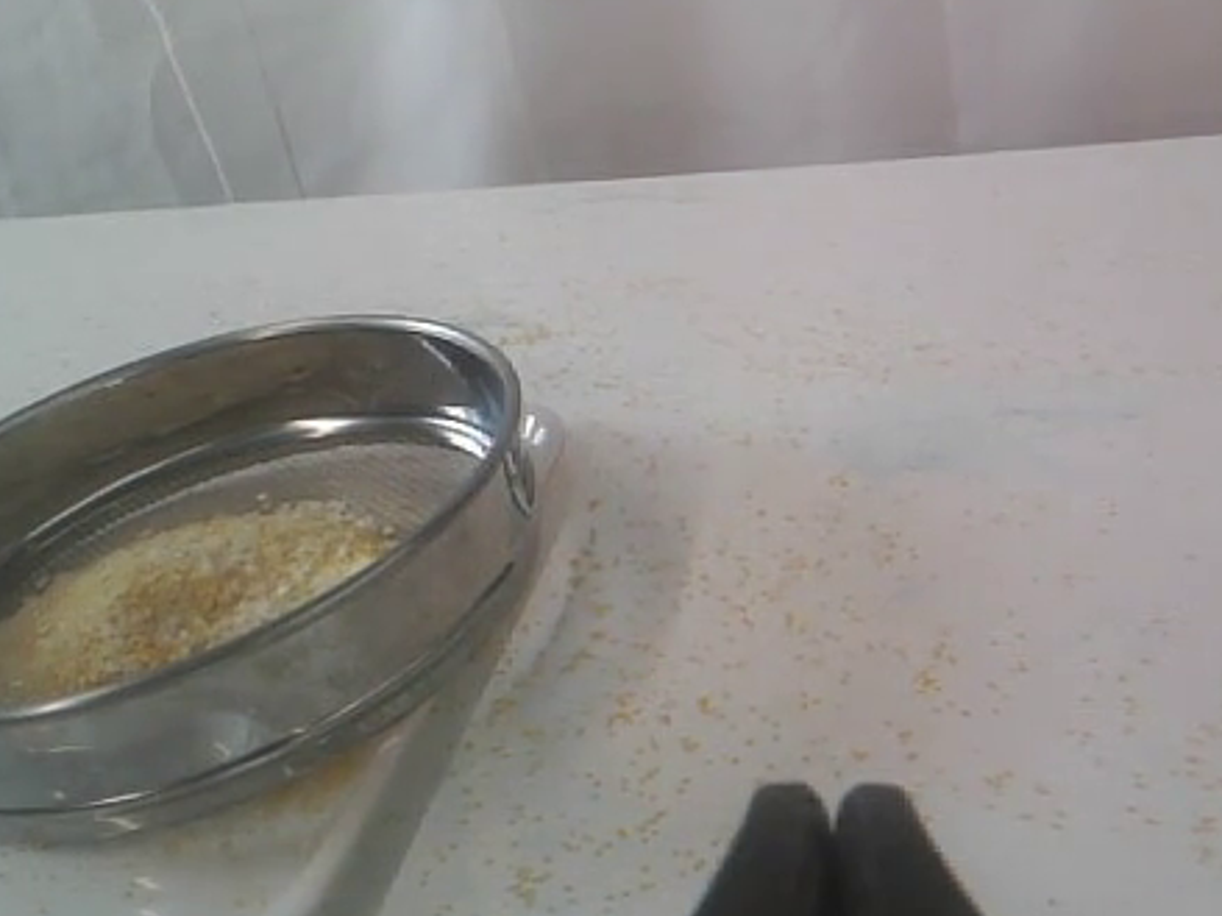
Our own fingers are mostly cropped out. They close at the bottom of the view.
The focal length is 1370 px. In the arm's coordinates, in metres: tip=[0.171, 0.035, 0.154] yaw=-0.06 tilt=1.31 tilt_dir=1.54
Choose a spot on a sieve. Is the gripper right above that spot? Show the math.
Sieve: at (210, 558)
Going straight down, the gripper lands: below the picture
Offset right in the picture ~ -0.199 m
Offset up in the picture ~ 0.267 m
Picture right, in the arm's axes = (cos(yaw), sin(yaw)) = (cos(-0.06), sin(-0.06)) = (0.998, -0.060)
Picture up, in the arm's axes = (-sin(yaw), cos(yaw)) = (0.060, 0.998)
Move = offset right * picture right + offset up * picture up = -0.199 * (0.998, -0.060) + 0.267 * (0.060, 0.998) = (-0.183, 0.278) m
Target = tip + move = (0.171, 0.035) + (-0.183, 0.278) = (-0.012, 0.313) m
Distance to move = sqrt((-0.183)**2 + 0.278**2) = 0.333 m
Lined up (within 0.02 m)? 0.333 >= 0.02, so no
